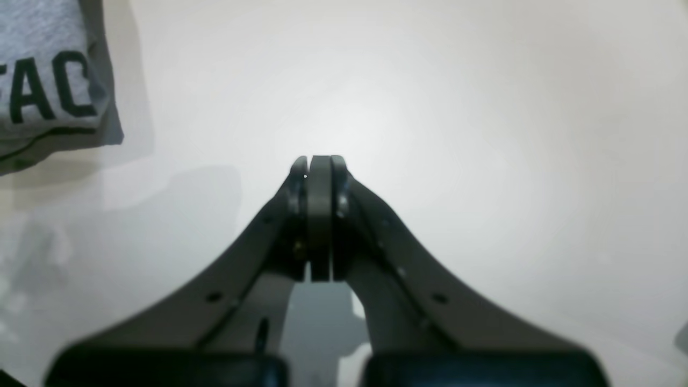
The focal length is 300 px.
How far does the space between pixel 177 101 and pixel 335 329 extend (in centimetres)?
18.7

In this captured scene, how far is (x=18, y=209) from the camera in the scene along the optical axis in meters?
0.190

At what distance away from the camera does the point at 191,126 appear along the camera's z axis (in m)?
0.196

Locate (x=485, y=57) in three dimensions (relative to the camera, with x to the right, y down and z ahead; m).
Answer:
(0.101, -0.098, 0.210)

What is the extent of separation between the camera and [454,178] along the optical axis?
20.9 cm

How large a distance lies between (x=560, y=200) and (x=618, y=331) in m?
0.113

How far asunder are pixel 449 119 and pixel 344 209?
0.151 metres

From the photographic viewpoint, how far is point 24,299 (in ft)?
0.629

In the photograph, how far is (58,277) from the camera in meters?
0.193

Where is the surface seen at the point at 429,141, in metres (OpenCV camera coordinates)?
(0.060, -0.037, 0.207)

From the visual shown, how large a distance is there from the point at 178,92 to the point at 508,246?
9.96 inches

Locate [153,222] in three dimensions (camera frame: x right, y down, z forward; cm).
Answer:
(-12.7, 1.9, 19.5)

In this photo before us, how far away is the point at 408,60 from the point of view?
0.206 m

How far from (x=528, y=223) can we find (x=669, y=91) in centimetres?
15.3

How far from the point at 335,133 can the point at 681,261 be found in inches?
11.34

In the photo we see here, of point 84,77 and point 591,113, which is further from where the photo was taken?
point 591,113

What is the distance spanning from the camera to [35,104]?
0.150 m

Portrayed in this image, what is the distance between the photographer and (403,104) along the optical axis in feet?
0.675

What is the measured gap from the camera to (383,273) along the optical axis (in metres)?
0.069

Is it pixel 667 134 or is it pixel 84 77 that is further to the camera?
pixel 667 134
